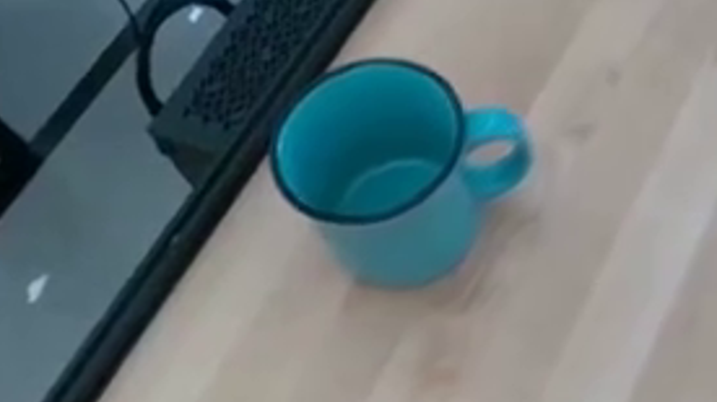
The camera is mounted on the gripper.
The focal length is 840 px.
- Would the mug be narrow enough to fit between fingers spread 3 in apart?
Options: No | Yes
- No
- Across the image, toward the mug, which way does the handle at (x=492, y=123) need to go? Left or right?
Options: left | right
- left
